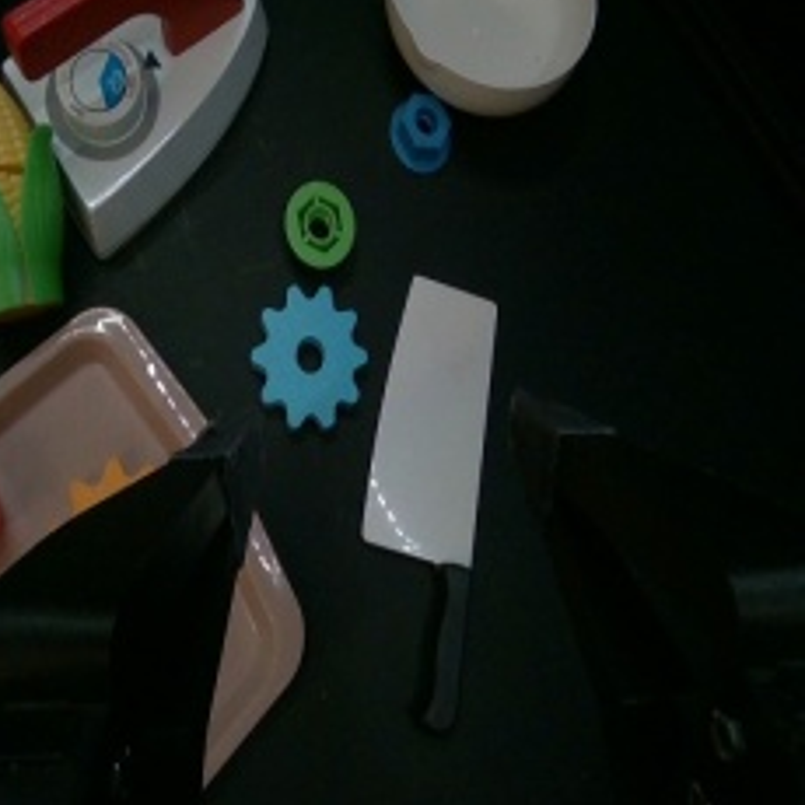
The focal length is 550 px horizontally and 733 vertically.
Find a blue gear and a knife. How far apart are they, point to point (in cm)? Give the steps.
Blue gear: at (316, 351), depth ~ 25.8 cm
Knife: at (439, 477), depth ~ 25.5 cm
Offset across the image ~ 7.2 cm
Depth offset = 25.8 - 25.5 = 0.3 cm
Straight-line distance = sqrt(offset across the image**2 + depth offset**2) = sqrt(7.2**2 + 0.3**2) = 7.2 cm
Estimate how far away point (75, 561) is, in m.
0.081
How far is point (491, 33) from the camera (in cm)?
31.0
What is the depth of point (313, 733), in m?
0.222
